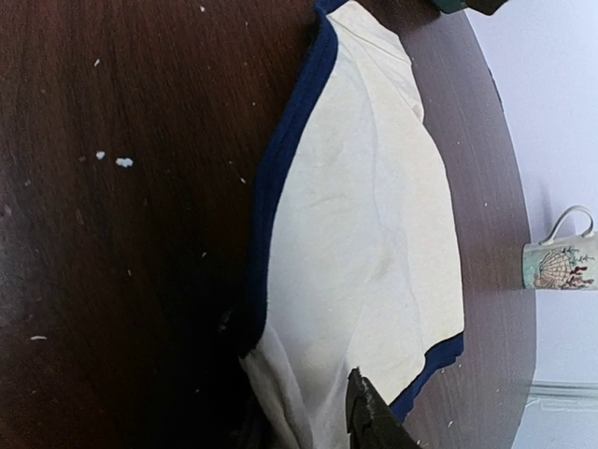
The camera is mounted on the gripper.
In this photo, does the point at (283, 36) lie less than 0.09 m from the point the shot was taken from?
=> No
In this photo, does the point at (136, 358) lie less than 0.041 m from the point the shot was taken from?
=> No
In this photo, does the point at (426, 233) lie less than 0.095 m from the point the shot was taken from?
=> No
In this photo, does the point at (368, 151) lie less than 0.1 m from the point the shot was taken from?
=> No
In this photo, does the point at (288, 12) lie less than 0.06 m from the point the shot was taken from?
=> No
In this photo, does the point at (419, 62) lie less than 0.5 m from the point the shot was taken from?
=> Yes
